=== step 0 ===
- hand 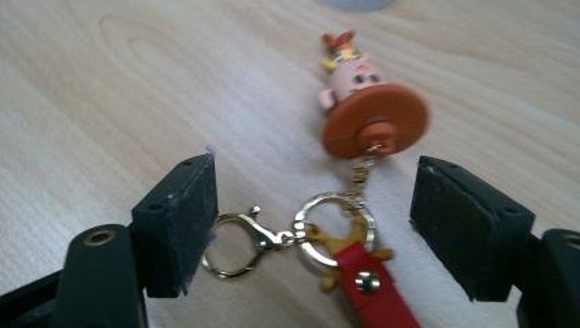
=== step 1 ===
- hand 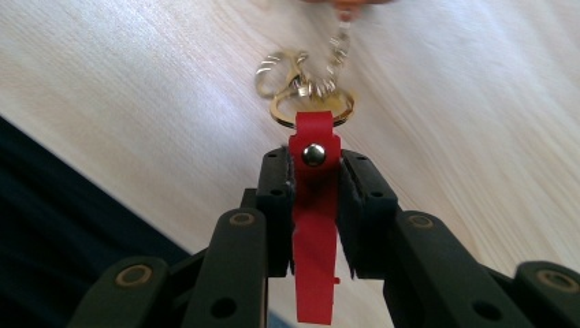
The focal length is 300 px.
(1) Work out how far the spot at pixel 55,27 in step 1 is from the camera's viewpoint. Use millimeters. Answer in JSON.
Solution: {"answer_mm": 137}
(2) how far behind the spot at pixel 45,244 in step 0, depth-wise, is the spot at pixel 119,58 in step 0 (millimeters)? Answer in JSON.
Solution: {"answer_mm": 36}
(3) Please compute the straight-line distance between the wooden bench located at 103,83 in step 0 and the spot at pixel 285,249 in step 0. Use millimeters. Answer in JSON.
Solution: {"answer_mm": 111}
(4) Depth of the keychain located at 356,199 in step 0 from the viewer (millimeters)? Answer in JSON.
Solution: {"answer_mm": 122}
